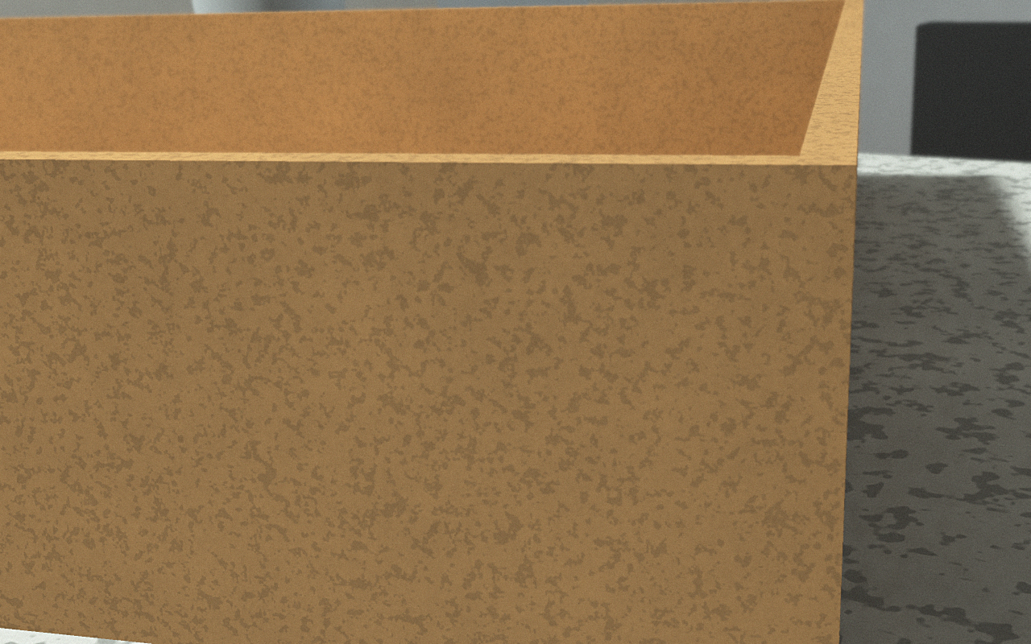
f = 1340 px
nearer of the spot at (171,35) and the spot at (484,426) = the spot at (484,426)
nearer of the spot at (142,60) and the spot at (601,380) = the spot at (601,380)
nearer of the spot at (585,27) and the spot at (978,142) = the spot at (585,27)
